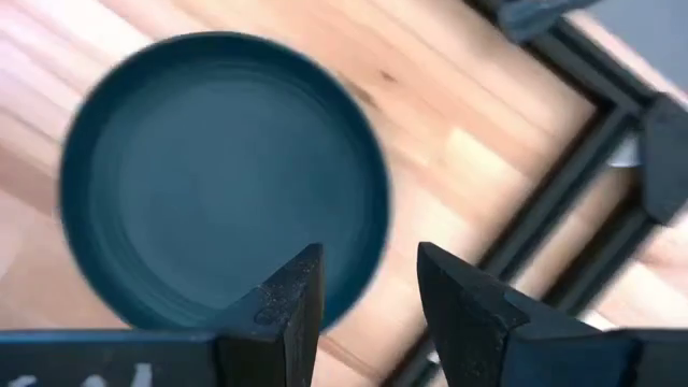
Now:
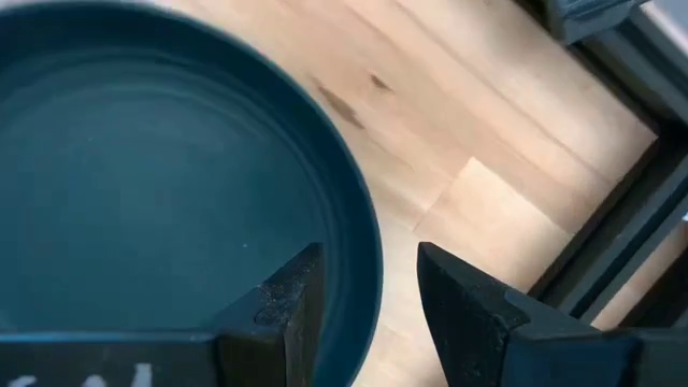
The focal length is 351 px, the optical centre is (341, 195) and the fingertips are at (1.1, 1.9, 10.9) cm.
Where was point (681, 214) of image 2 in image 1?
[607, 162]
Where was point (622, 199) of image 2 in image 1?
[570, 153]
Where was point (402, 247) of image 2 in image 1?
[408, 191]
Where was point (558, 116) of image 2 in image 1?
[518, 95]
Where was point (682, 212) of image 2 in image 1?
[607, 160]
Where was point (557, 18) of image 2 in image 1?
[505, 28]
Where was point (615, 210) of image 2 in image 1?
[564, 161]
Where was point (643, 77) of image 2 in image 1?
[575, 67]
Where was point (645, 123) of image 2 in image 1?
[585, 98]
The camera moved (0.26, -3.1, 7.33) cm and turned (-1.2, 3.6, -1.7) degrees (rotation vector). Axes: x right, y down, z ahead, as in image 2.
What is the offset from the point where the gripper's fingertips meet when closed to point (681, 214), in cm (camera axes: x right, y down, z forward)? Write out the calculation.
Same point in image 1: (607, 162)
Lens distortion: small
Corrected for the turn = (607, 162) rotated by (1.2, -3.6, 1.7) degrees = (575, 163)
Shift in x = 575 − 681 = -106 px
Pixels from centre = 575 − 341 = 234 px
Depth = (focal length × move right − pixels from centre × move ahead) / shift = (351 × 0.26 − 234 × 7.33) / (-106) = (91.26 − 1715.22) / (-106) = -1623.96 / (-106) = 15.3 cm
Right of the camera ≈ 15.0 cm
Down from the camera ≈ 0.8 cm
Offset = (right, down, depth) − fingertips = (15.0, 0.8, 15.3) − (1.1, 1.9, 10.9) = (13.9, -1.1, 4.4) cm
Is that point where the fingertips would close? no
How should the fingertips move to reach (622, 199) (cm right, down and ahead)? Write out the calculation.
Same point in image 1: (570, 153)
Lens distortion: small
Corrected for the turn = (570, 153) rotated by (1.2, -3.6, 1.7) degrees = (541, 154)
Shift in x = 541 − 622 = -81 px
Pixels from centre = 541 − 341 = 200 px
Depth = (focal length × move right − pixels from centre × move ahead) / shift = (351 × 0.26 − 200 × 7.33) / (-81) = (91.26 − 1466) / (-81) = -1374.74 / (-81) = 17.0 cm
Right of the camera ≈ 13.8 cm
Down from the camera ≈ 0.2 cm
Offset = (right, down, depth) − fingertips = (13.8, 0.2, 17.0) − (1.1, 1.9, 10.9) = (12.7, -1.7, 6.1) cm
Is that point where the fingertips would close? no
